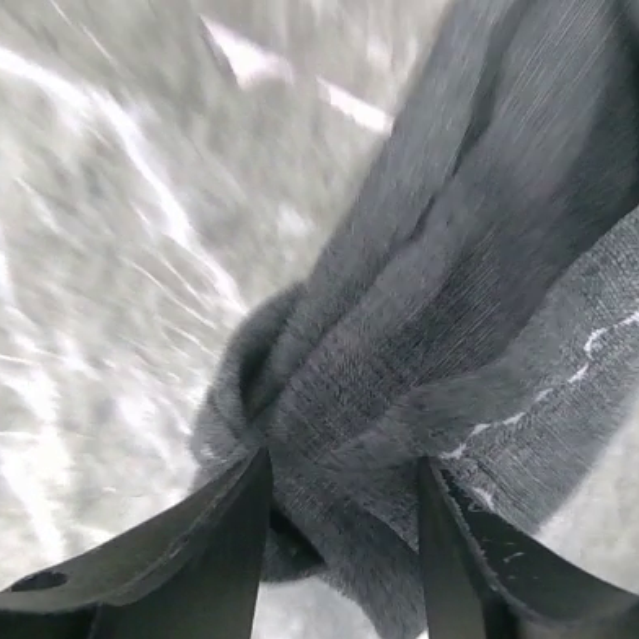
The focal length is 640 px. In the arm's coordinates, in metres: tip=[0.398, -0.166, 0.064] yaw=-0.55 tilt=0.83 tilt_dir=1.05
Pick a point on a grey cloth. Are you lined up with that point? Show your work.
Grey cloth: at (535, 232)
Spot straight below the gripper: (350, 454)
Offset right in the picture ~ 0.052 m
Offset up in the picture ~ 0.062 m
Picture right, in the arm's axes = (cos(yaw), sin(yaw)) = (cos(-0.55), sin(-0.55)) = (0.853, -0.523)
Picture up, in the arm's axes = (-sin(yaw), cos(yaw)) = (0.523, 0.853)
Move = offset right * picture right + offset up * picture up = 0.052 * (0.853, -0.523) + 0.062 * (0.523, 0.853) = (0.077, 0.026) m
New position = tip + move = (0.398, -0.166) + (0.077, 0.026) = (0.475, -0.140) m
Distance to move = sqrt(0.077**2 + 0.026**2) = 0.081 m
Lined up (within 0.02 m)? 0.081 >= 0.02, so no
